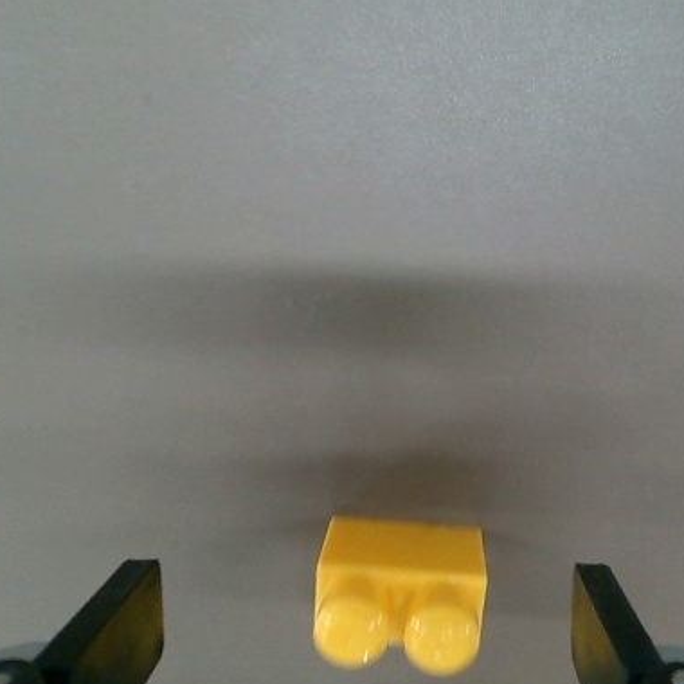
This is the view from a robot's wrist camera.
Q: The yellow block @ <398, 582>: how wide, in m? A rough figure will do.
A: Just about 0.06 meters.
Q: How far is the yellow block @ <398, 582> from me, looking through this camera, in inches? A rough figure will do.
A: 10 inches from the camera.
